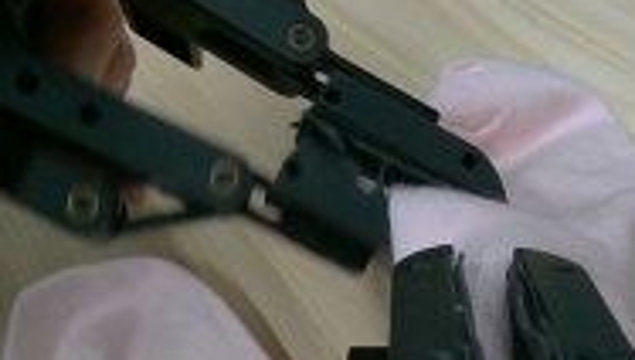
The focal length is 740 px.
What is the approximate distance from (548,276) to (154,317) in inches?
6.62

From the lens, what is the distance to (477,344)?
0.089m

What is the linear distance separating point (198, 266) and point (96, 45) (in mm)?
100

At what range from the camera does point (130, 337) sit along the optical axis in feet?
0.775

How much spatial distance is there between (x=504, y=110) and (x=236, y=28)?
0.342 feet

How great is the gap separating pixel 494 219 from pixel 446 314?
0.031 metres

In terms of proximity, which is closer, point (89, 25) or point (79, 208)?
point (79, 208)

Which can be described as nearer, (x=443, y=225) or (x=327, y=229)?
(x=443, y=225)

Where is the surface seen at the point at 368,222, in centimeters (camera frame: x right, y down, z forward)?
(0.9, 0.7, 12.0)

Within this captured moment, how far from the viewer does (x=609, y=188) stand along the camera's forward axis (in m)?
0.188

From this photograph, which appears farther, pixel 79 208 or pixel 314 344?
pixel 314 344

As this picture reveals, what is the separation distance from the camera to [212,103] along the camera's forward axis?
0.944 feet

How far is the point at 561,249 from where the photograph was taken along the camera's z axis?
0.115 m

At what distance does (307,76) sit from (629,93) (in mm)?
123

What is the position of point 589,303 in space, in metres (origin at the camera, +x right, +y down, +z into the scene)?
(0.032, 0.015, 0.083)

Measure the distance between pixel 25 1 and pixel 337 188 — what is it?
0.200 ft

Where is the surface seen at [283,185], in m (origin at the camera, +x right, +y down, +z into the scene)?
(-0.005, 0.001, 0.129)

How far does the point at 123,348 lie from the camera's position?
235mm

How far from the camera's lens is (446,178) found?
5.12 inches

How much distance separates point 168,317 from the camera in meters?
0.234

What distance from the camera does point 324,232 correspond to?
133mm

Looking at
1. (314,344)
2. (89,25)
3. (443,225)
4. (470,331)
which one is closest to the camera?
(470,331)

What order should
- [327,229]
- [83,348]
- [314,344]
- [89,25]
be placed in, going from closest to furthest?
[327,229], [89,25], [314,344], [83,348]
